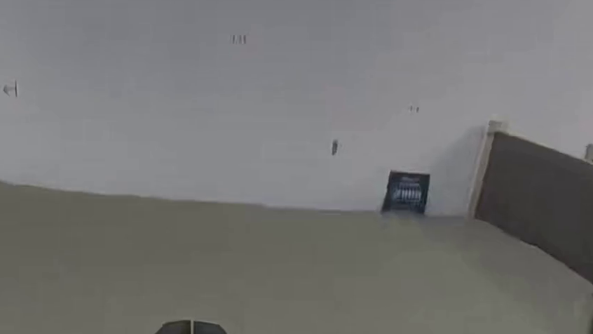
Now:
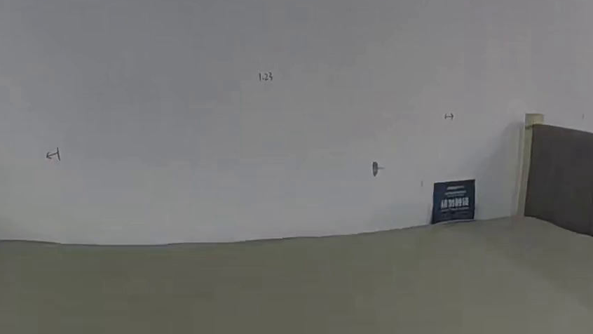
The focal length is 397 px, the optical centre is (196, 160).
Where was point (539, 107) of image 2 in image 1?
[503, 117]
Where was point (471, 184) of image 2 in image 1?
[426, 179]
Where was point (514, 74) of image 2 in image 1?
[485, 81]
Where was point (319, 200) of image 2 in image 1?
[274, 170]
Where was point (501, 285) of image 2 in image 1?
[447, 279]
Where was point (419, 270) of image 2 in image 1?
[367, 253]
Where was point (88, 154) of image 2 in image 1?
[47, 93]
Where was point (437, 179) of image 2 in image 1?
[393, 169]
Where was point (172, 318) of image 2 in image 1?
[115, 269]
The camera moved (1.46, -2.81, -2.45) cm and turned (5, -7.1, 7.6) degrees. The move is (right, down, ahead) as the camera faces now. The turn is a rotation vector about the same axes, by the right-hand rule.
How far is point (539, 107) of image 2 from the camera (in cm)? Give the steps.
Match in image 1: (503, 117)
Lens distortion: too large to triangulate
Depth by eye ≈ 107.9 cm
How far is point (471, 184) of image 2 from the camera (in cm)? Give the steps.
Match in image 1: (426, 179)
Lens distortion: too large to triangulate
Depth by eye ≈ 113.2 cm
